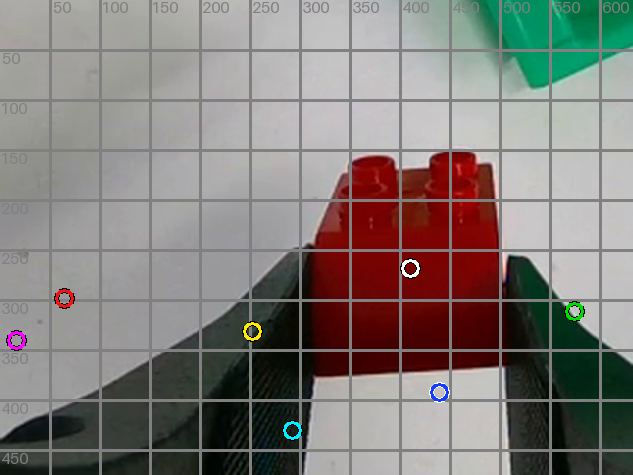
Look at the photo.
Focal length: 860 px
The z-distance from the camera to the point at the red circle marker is 296 mm.
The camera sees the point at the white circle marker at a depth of 138 mm.
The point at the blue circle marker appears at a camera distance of 377 mm.
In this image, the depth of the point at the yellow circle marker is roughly 110 mm.
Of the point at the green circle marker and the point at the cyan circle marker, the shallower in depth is the point at the cyan circle marker.
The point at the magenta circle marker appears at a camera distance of 288 mm.
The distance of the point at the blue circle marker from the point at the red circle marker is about 164 mm.
